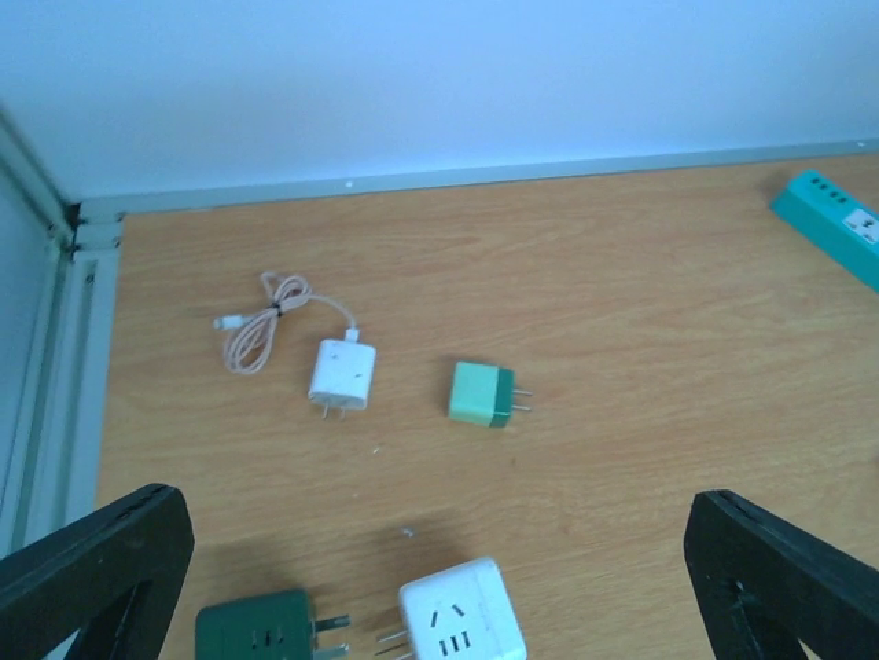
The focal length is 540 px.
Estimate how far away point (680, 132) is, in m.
0.564
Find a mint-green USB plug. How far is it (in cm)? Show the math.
Position in the image: (484, 388)
Edges: (486, 425), (495, 366)
Apparent span = sqrt((495 - 486)^2 + (425 - 366)^2) = 60 px
True span ≈ 4.3 cm
Depth = focal length * true span / apparent span = 540 * 4.3 / 60 = 38.7 cm
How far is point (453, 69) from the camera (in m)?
0.444
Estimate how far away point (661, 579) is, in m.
0.363
